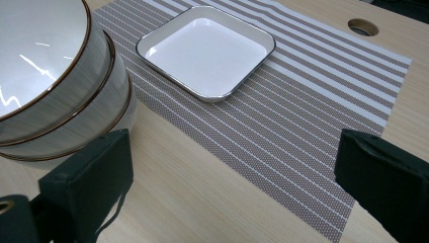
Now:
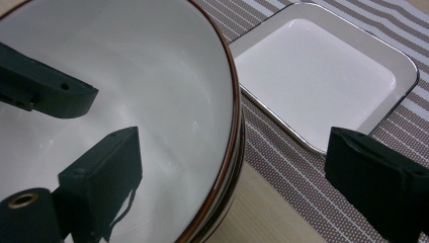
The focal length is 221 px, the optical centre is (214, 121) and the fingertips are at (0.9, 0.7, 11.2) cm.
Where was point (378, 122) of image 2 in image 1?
[249, 75]
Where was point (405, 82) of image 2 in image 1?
[269, 50]
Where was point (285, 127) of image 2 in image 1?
[185, 87]
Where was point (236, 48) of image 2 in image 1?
[149, 40]
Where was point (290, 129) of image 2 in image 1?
[189, 88]
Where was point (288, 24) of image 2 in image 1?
[193, 22]
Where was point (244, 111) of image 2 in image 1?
[153, 80]
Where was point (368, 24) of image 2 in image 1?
[252, 18]
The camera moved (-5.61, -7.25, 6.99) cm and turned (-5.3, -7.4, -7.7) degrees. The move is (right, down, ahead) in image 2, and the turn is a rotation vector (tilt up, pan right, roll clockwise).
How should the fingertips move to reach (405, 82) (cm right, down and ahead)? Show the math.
Same point in image 1: (269, 50)
Lens distortion: small
Corrected for the turn = (269, 50) rotated by (5.3, 7.4, 7.7) degrees = (314, 34)
Shift in x = 314 − 405 = -91 px
Pixels from centre = 314 − 214 = 100 px
Depth = (focal length × move right − pixels from centre × move ahead) ÷ shift = (221 × (-5.61) − 100 × 6.99) ÷ (-91) = (-1239.81 − 699) ÷ (-91) = -1938.81 ÷ (-91) = 21.3 cm
Right of the camera ≈ 18.6 cm
Down from the camera ≈ -3.8 cm
Offset = (right, down, depth) − fingertips = (18.6, -3.8, 21.3) − (0.9, 0.7, 11.2) = (17.7, -4.5, 10.1) cm
Would closing now pinch that exact spot? no
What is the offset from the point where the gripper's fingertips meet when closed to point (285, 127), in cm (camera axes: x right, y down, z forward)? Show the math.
Same point in image 1: (185, 87)
Lens distortion: small
Corrected for the turn = (185, 87) rotated by (5.3, 7.4, 7.7) degrees = (220, 64)
Shift in x = 220 − 285 = -65 px
Pixels from centre = 220 − 214 = 6 px
Depth = (focal length × move right − pixels from centre × move ahead) ÷ shift = (221 × (-5.61) − 6 × 6.99) ÷ (-65) = (-1239.81 − 41.94) ÷ (-65) = -1281.75 ÷ (-65) = 19.7 cm
Right of the camera = (x − centre x) × depth ÷ focal length = (285 − 214) × 19.7 ÷ 221 = 6.3 cm
Down from the camera = (y − centre y) × depth ÷ focal length = (127 − 121) × 19.7 ÷ 221 = 0.5 cm
Offset = (right, down, depth) − fingertips = (6.3, 0.5, 19.7) − (0.9, 0.7, 11.2) = (5.4, -0.2, 8.5) cm
Would closing now pinch that exact spot? no
